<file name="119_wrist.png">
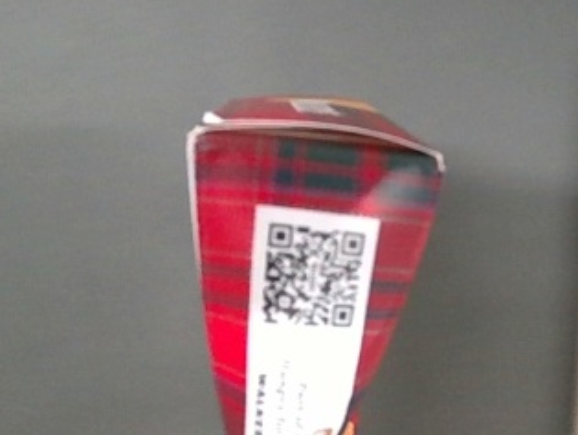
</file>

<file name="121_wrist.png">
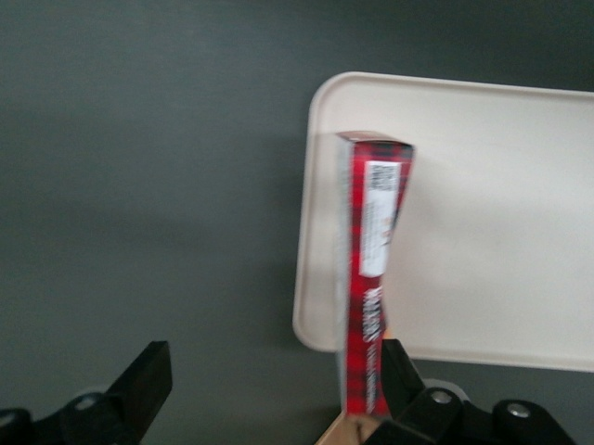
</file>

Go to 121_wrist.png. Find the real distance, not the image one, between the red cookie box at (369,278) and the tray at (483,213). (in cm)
My estimate is 16.0 centimetres.

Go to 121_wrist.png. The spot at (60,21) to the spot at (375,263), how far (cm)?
Straight line: 31.4 centimetres.

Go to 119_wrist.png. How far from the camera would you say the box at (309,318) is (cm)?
Around 11.3 centimetres.

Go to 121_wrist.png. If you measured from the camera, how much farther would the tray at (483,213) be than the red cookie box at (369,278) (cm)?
It's 9.3 centimetres deeper.

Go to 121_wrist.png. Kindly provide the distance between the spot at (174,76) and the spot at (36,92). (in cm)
Just about 12.2 centimetres.

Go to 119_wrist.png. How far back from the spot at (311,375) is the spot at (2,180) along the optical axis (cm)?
The gap is 21.0 centimetres.

